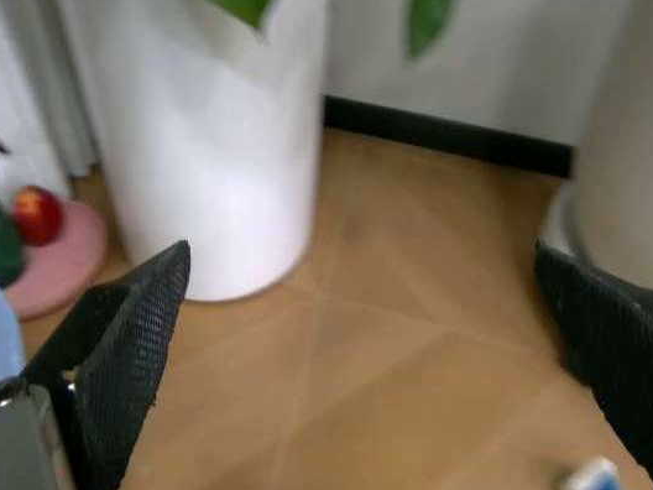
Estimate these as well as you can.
Question: I'd like to know which is nearer the camera: the blue-white wrapper at 595,486 or the spot at 335,311.
Answer: The blue-white wrapper at 595,486 is nearer.

Question: Can you tell if the spot at 170,107 is more than 24 centimetres away from the camera? Yes or no?
Answer: Yes

Question: Distance of the spot at 614,71 from the lens? Give it in cm.
Answer: 52.8 centimetres or so.

Question: Say how far the spot at 594,477 is from the blue-white wrapper at 595,486. Give it in cm.
Answer: Estimated: 0.8 centimetres.

Question: Give the depth of the spot at 375,391 relative to the camera. Give it in cm.
Answer: Around 55.9 centimetres.

Question: Is the spot at 594,477 nearer than 19 centimetres to the camera or not? Yes or no?
Answer: No

Question: Give me the range from the camera to the spot at 256,386. Give it in cm.
Answer: Estimated at 54.9 centimetres.

